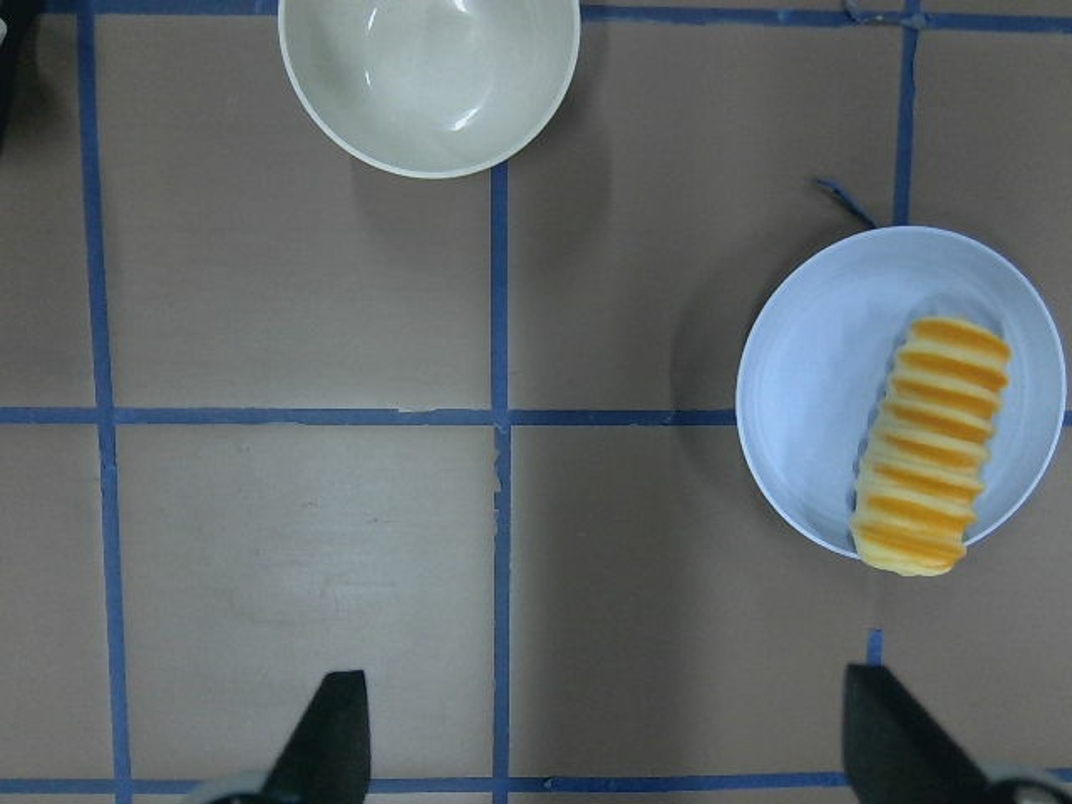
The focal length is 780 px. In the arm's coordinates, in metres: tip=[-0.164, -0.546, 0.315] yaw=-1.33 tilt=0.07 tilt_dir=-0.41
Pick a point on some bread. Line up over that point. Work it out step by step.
Bread: pixel (928, 443)
Going straight down, the gripper lands at: (543, 467)
Gap right in the picture ~ 0.215 m
Gap up in the picture ~ 0.015 m
Picture right, in the arm's axes = (cos(yaw), sin(yaw)) = (cos(-1.33), sin(-1.33)) = (0.238, -0.971)
Picture up, in the arm's axes = (-sin(yaw), cos(yaw)) = (0.971, 0.238)
Move = gap right * picture right + gap up * picture up = 0.215 * (0.238, -0.971) + 0.015 * (0.971, 0.238) = (0.066, -0.205) m
Target = tip + move = (-0.164, -0.546) + (0.066, -0.205) = (-0.098, -0.751) m
Length of the move = sqrt(0.066**2 + (-0.205)**2) = 0.215 m
Lined up to begin with (within 0.02 m)? 0.215 >= 0.02, so no
